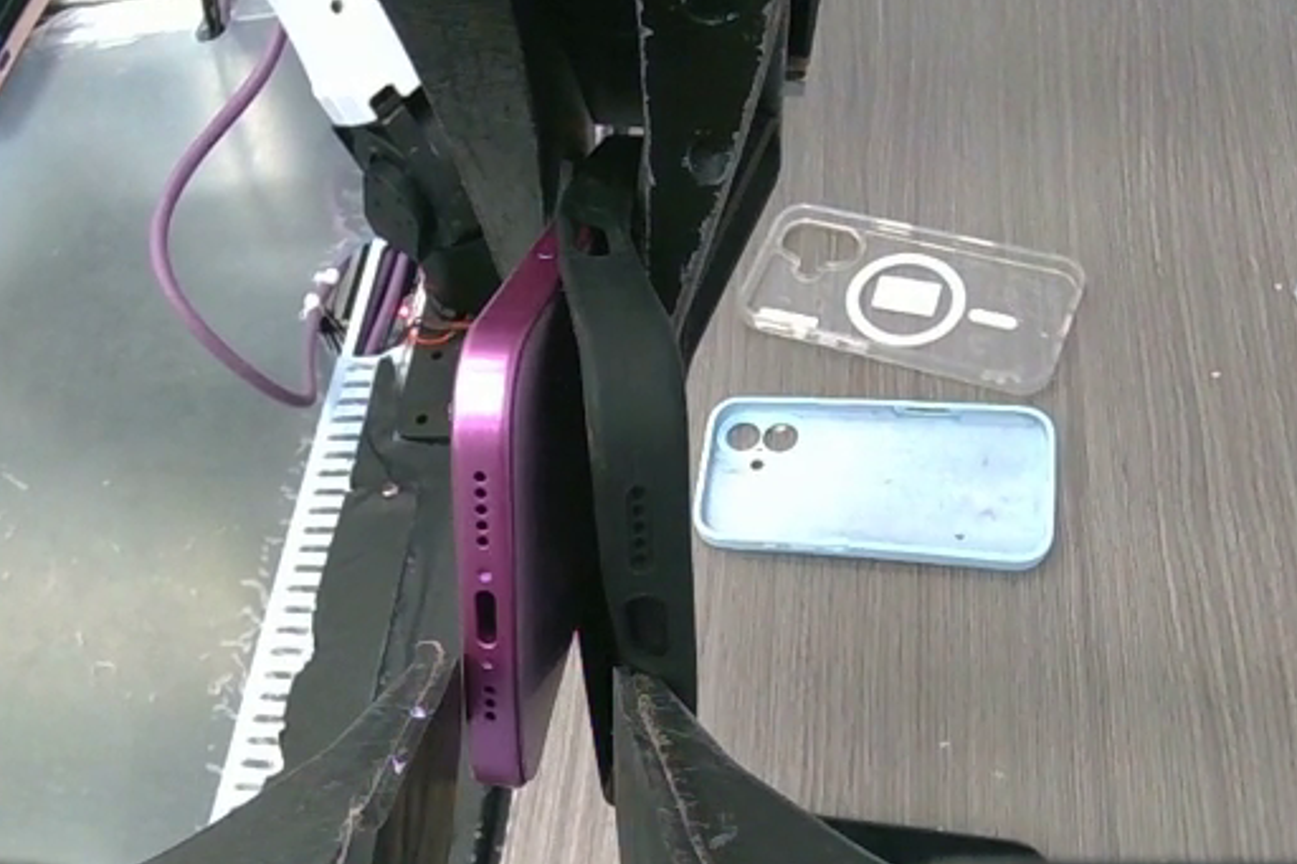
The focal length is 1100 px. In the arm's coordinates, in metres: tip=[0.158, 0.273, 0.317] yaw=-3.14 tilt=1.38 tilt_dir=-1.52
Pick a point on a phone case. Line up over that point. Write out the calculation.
Phone case: at (626, 497)
Going straight down, the gripper lands at: (533, 689)
Offset right in the image ~ 0.016 m
Offset up in the image ~ 0.018 m
Image right, in the arm's axes = (cos(yaw), sin(yaw)) = (cos(-3.14), sin(-3.14)) = (-1.000, -0.002)
Image up, in the arm's axes = (-sin(yaw), cos(yaw)) = (0.002, -1.000)
Move = offset right * image right + offset up * image up = 0.016 * (-1.000, -0.002) + 0.018 * (0.002, -1.000) = (-0.016, -0.018) m
Goal = tip + move = (0.158, 0.273) + (-0.016, -0.018) = (0.142, 0.255) m
Distance to move = sqrt((-0.016)**2 + (-0.018)**2) = 0.024 m
Already lined up (within 0.02 m)? 0.024 >= 0.02, so no
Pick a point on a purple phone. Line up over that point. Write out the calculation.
Purple phone: at (510, 462)
Going straight down, the gripper lands at: (533, 689)
Offset right in the image ~ 0.003 m
Offset up in the image ~ 0.018 m
Image right, in the arm's axes = (cos(yaw), sin(yaw)) = (cos(-3.14), sin(-3.14)) = (-1.000, -0.002)
Image up, in the arm's axes = (-sin(yaw), cos(yaw)) = (0.002, -1.000)
Move = offset right * image right + offset up * image up = 0.003 * (-1.000, -0.002) + 0.018 * (0.002, -1.000) = (-0.003, -0.018) m
Goal = tip + move = (0.158, 0.273) + (-0.003, -0.018) = (0.155, 0.255) m
Distance to move = sqrt((-0.003)**2 + (-0.018)**2) = 0.018 m
Already lined up (within 0.02 m)? 0.018 < 0.02, so yes
